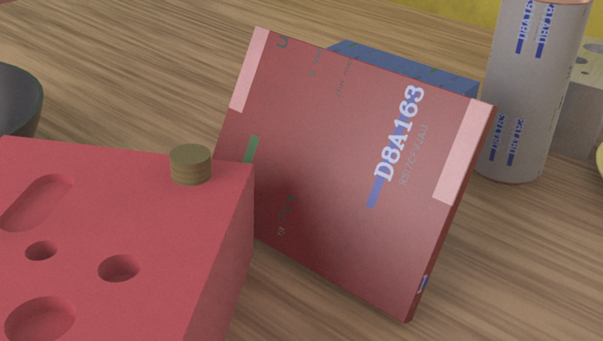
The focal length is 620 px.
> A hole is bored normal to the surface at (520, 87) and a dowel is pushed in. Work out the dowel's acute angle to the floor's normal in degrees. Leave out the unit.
90
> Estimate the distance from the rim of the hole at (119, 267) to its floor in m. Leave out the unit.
0.011
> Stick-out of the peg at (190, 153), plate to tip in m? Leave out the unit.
0.013
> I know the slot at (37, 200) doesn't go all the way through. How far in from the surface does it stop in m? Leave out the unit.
0.005
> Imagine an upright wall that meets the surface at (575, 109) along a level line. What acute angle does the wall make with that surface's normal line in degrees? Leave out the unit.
90
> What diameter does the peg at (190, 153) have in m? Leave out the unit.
0.020
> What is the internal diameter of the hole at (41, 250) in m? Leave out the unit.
0.013
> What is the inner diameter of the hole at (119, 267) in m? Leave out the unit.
0.017
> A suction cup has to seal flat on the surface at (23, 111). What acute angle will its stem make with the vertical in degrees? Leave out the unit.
59
